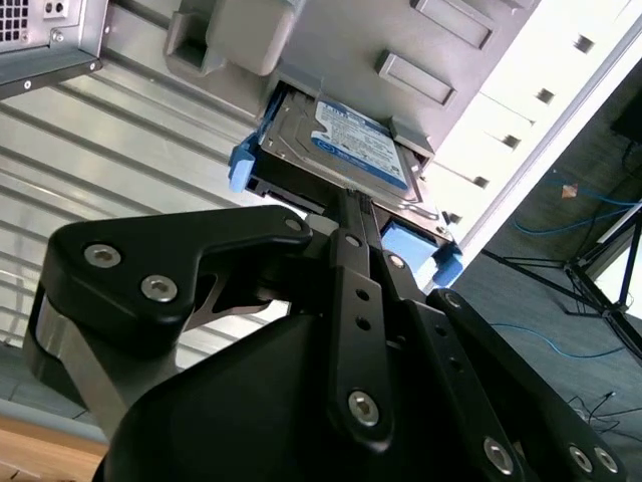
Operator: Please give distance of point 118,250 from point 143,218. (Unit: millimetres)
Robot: It comes to 13mm.
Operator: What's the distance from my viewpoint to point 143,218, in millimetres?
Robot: Close to 88mm.
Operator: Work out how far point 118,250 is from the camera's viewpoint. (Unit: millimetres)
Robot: It's about 77mm away.
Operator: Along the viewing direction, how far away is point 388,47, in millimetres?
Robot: It's about 278mm away.
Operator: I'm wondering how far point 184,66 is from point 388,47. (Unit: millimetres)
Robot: Roughly 140mm.
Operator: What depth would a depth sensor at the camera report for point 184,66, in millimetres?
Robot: 257mm.
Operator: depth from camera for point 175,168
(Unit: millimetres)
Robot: Roughly 343mm.
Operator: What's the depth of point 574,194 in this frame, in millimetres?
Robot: Somewhere near 1195mm.
